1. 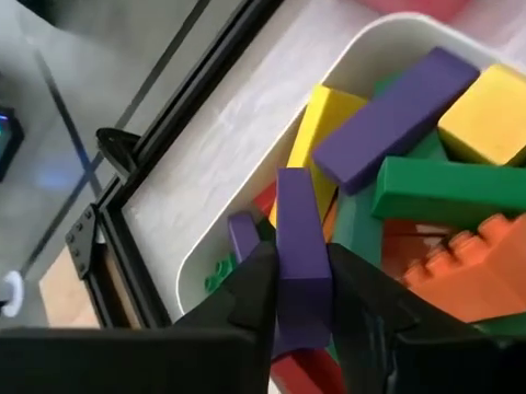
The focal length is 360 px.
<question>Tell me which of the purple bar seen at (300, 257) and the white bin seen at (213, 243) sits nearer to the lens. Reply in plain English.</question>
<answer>The purple bar is nearer.</answer>
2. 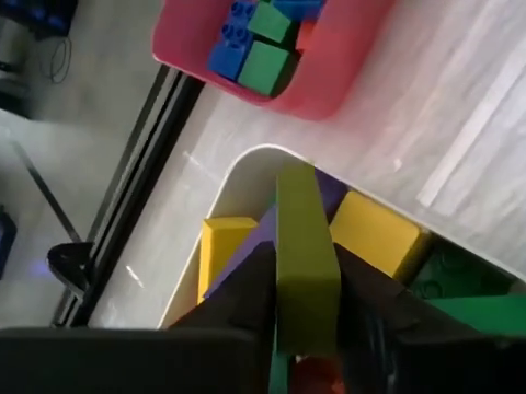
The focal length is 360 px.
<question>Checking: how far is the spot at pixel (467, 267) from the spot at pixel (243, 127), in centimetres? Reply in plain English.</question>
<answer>Roughly 18.3 cm in a straight line.</answer>
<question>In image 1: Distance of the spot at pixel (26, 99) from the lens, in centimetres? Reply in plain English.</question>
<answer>Around 251.3 cm.</answer>
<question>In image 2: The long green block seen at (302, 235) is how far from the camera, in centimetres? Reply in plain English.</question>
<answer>I'd estimate 9.5 cm.</answer>
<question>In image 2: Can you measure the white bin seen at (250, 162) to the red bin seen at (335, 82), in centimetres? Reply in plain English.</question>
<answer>roughly 7.9 cm</answer>
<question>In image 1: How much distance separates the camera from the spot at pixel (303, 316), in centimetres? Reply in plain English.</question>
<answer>8.9 cm, roughly.</answer>
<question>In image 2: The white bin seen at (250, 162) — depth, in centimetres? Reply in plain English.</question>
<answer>About 16.7 cm from the camera.</answer>
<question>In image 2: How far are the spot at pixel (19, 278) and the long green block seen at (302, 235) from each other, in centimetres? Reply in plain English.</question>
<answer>289.9 cm</answer>
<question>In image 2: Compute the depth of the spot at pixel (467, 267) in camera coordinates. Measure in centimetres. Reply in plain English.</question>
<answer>I'd say 14.4 cm.</answer>
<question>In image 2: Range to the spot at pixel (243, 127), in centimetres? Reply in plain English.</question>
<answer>It's roughly 27.5 cm from the lens.</answer>
